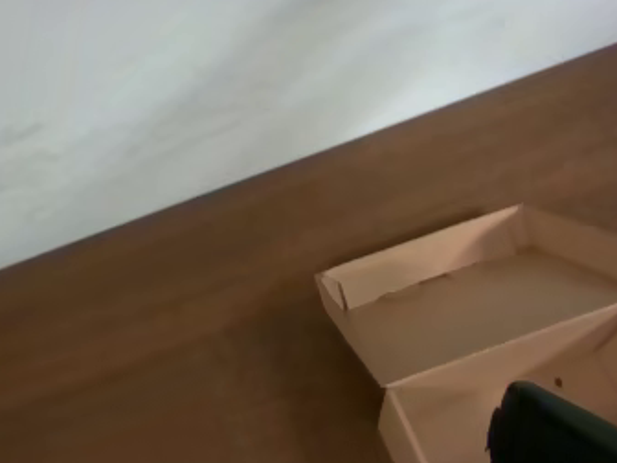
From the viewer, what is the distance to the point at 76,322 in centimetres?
56.4

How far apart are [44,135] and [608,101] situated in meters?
0.57

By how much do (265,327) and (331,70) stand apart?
247 mm

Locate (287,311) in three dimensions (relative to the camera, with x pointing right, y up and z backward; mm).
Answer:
(-22, -74, -563)

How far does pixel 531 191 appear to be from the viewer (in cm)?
61.7

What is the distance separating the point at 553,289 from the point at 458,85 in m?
0.26

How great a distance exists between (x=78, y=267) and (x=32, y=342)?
8.8 cm

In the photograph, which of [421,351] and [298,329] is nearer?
[421,351]

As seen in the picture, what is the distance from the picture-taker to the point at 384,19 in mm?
538

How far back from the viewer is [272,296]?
0.57m

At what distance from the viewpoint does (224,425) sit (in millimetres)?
511

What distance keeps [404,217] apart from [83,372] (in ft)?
1.12

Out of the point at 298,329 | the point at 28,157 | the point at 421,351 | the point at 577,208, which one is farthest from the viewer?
the point at 577,208

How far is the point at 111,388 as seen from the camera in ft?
1.74

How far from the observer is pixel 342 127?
63.8 cm

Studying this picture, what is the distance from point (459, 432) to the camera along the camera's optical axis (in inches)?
19.76

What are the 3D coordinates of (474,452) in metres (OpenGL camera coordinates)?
(0.126, -0.171, -0.494)

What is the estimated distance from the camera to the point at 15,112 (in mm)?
450

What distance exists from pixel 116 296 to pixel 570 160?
470mm

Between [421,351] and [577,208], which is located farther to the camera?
[577,208]

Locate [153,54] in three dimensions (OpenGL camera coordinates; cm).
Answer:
(-12.5, 14.3, -46.3)

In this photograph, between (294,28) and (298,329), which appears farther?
(298,329)

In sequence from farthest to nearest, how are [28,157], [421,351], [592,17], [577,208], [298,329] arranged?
[592,17] → [577,208] → [298,329] → [28,157] → [421,351]
